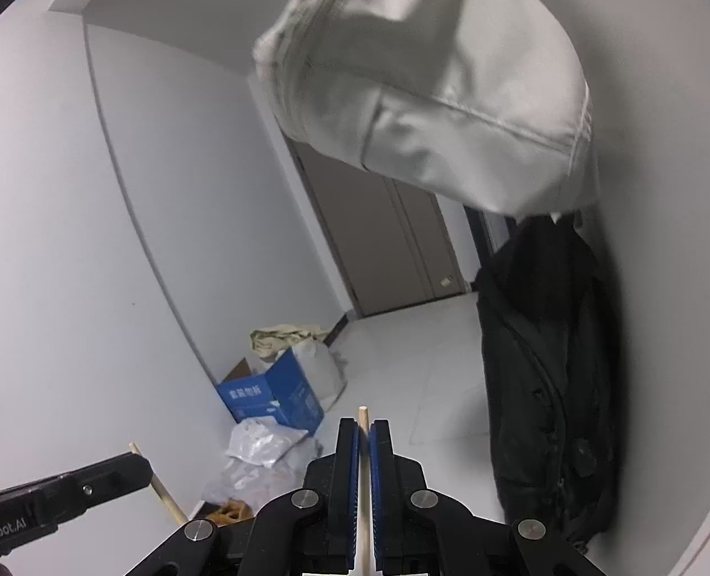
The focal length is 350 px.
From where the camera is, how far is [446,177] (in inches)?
8.23

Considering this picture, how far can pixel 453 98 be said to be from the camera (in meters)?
0.187

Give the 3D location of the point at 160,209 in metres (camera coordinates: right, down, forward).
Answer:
(-0.845, -0.371, 1.320)

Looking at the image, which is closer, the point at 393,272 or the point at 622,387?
the point at 622,387

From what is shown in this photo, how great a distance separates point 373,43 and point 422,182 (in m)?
0.098

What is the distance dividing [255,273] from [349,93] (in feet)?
5.687

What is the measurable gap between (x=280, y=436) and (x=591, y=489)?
1137 mm

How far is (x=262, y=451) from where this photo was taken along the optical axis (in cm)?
113.6

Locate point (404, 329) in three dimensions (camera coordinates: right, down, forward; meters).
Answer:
(0.311, 0.260, 2.146)

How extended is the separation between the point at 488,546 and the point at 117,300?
1.319m

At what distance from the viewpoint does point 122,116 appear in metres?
1.170

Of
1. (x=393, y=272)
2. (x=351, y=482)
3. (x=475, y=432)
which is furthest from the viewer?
(x=393, y=272)

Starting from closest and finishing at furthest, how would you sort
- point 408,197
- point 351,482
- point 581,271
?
point 351,482 < point 581,271 < point 408,197

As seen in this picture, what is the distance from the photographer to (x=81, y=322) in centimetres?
88.0

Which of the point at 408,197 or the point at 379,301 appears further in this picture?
the point at 379,301

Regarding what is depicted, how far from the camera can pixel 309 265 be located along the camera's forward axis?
2.389 metres

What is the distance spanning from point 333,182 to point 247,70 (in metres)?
1.195

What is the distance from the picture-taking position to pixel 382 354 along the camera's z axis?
6.332ft

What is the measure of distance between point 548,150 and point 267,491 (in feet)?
3.832

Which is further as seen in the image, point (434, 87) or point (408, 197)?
point (408, 197)

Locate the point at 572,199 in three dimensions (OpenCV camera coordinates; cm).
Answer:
(13.2, -6.0, 17.9)

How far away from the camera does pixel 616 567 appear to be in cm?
21.8

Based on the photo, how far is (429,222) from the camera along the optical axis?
2282mm
